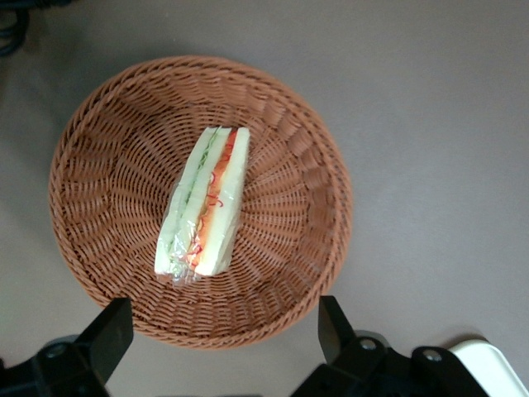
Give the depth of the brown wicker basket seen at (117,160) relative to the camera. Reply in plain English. Maybe 0.341 meters.
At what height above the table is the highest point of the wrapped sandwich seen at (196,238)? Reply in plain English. It reaches 0.133 meters.
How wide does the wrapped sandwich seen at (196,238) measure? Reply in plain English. About 0.059 meters, judging by the image.
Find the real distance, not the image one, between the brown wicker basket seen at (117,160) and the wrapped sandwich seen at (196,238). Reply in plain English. Straight line: 0.158 meters.
